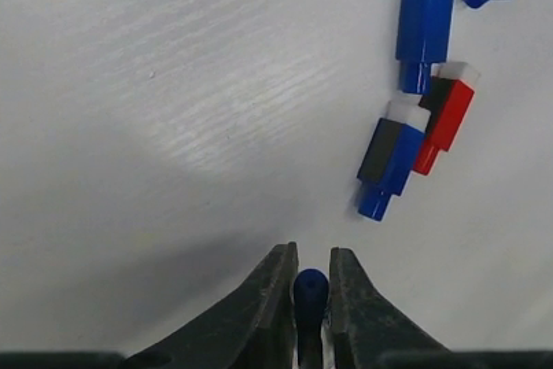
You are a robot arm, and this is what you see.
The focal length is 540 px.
distance camera the blue pen cap at (310,314)
In cm, please. No need to be exact. 13 cm
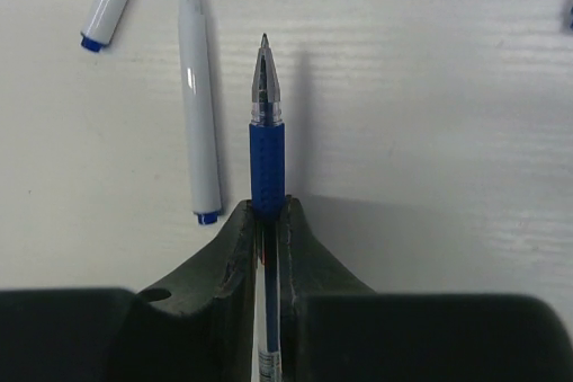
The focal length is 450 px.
distance camera the uncapped blue-grip pen at (267,156)
In cm, please. No need to be exact. 13 cm
